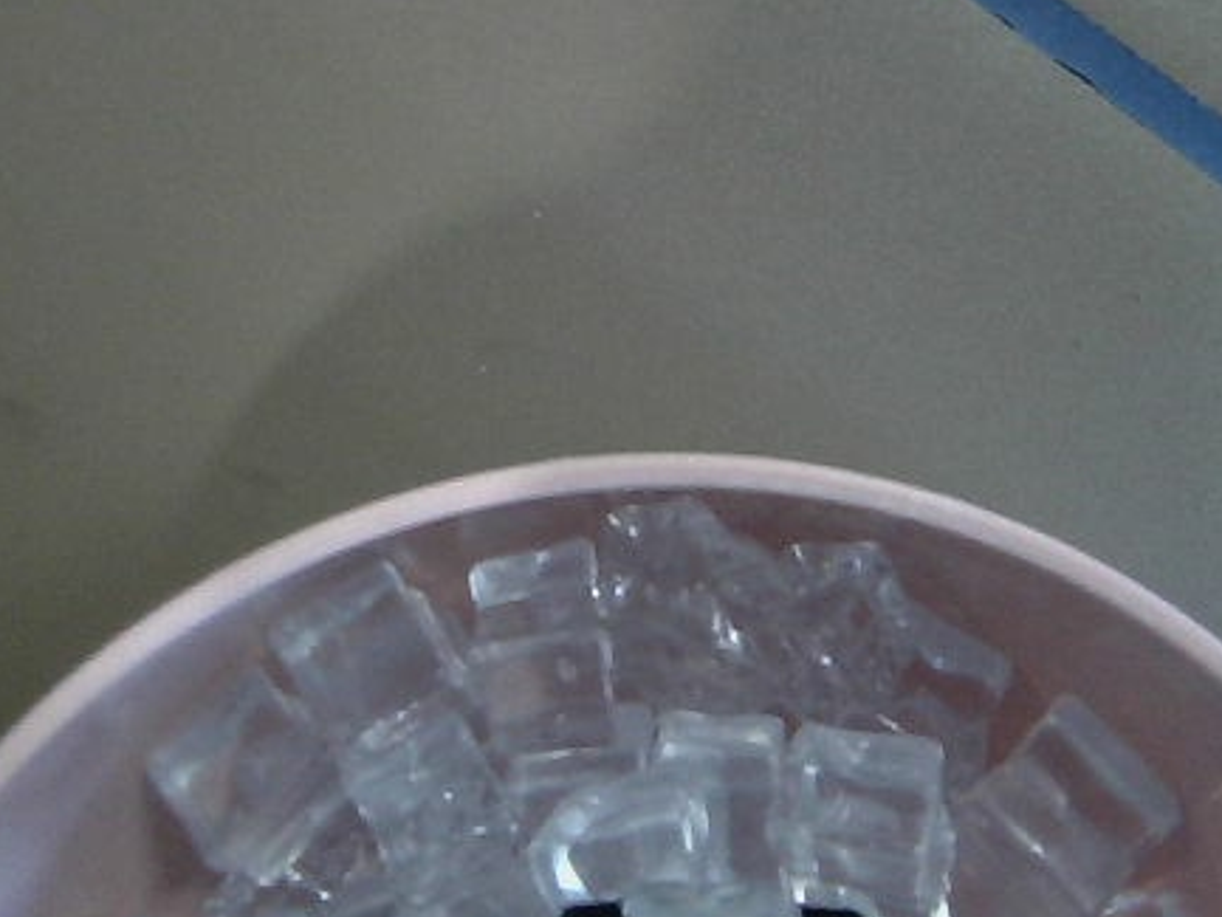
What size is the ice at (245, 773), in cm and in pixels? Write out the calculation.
True size ~ 2.6 cm
Opposite edges: (195, 717), (309, 846)
Size in pixels = sqrt((309 - 195)**2 + (846 - 717)**2) = 172 px
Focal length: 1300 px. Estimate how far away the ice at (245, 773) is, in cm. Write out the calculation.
Distance from the camera = focal length * true size / size in pixels = 1300 * 2.6 / 172 = 19.7 cm
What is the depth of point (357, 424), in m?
0.24
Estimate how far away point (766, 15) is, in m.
0.24
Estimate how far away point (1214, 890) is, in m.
0.19
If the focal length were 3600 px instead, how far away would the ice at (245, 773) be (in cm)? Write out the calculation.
Distance from the camera = focal length * true size / size in pixels = 3600 * 2.6 / 172 = 54.4 cm
